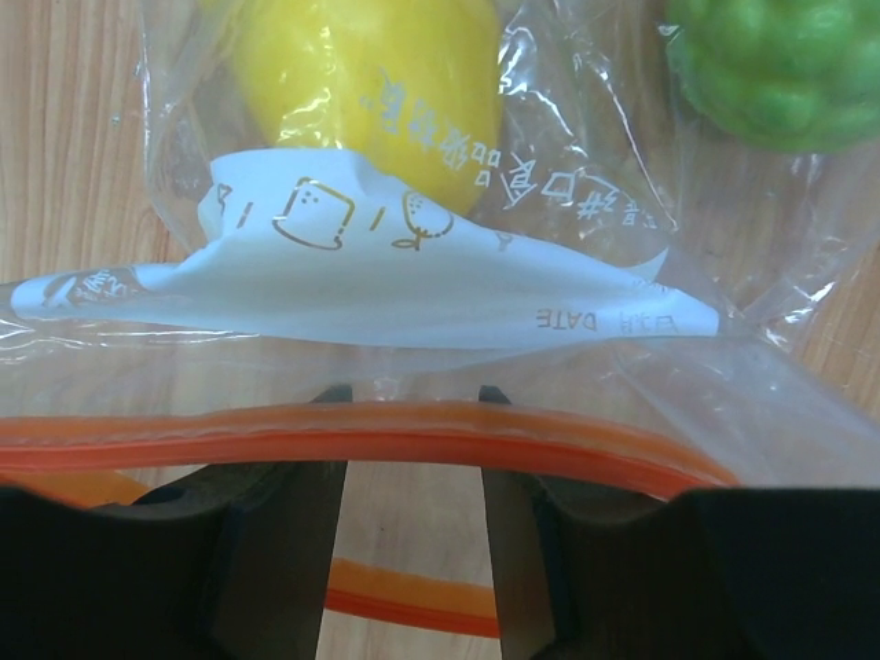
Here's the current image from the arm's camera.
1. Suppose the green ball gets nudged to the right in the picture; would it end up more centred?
No.
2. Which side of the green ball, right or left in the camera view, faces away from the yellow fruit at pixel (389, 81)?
Right.
